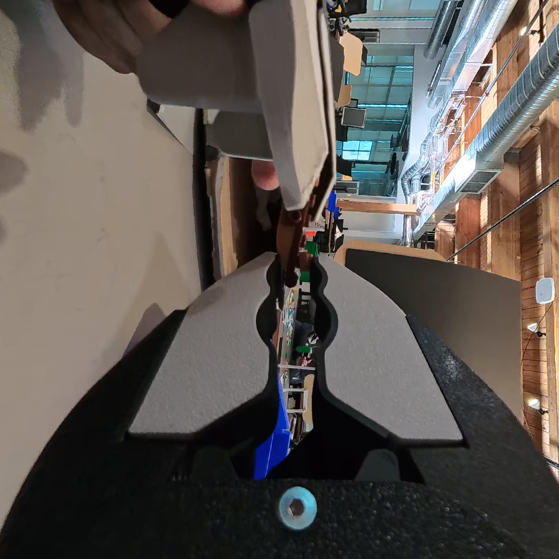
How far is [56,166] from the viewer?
0.588 ft

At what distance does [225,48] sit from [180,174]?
0.224 meters

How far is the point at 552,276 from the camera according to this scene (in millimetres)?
3043

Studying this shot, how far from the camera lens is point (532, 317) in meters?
3.893

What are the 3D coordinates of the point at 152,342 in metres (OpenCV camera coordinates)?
(-0.032, 0.016, 0.086)

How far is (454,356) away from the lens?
8.0cm

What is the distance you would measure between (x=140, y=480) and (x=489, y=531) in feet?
0.183

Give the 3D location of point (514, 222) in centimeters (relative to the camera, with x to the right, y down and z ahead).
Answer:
(329.6, -79.8, 436.3)

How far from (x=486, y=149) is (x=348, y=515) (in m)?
4.744

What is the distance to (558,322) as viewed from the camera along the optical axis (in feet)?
9.747

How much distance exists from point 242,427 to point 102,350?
0.632ft

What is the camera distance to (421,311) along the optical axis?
0.599 m

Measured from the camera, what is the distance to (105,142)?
0.213 m

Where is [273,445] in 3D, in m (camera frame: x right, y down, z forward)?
(-0.004, 0.233, 0.462)

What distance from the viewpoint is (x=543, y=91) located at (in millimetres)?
2761

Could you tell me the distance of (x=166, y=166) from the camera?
0.937 ft
